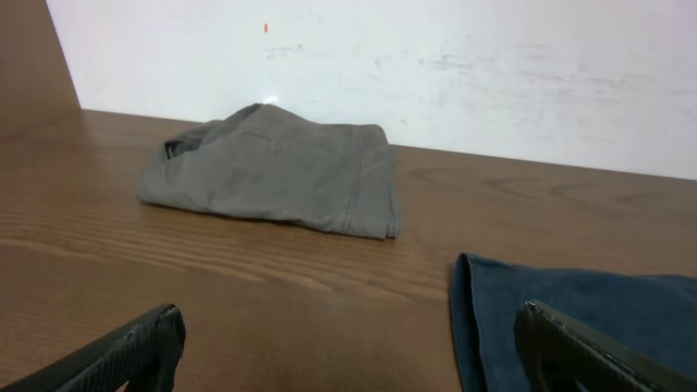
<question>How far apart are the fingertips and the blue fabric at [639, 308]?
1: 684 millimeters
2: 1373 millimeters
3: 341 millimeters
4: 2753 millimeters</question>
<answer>3</answer>
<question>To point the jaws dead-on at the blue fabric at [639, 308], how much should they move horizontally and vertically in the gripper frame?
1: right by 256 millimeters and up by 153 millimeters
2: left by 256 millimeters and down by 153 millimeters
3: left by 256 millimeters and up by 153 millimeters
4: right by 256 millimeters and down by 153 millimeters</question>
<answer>4</answer>
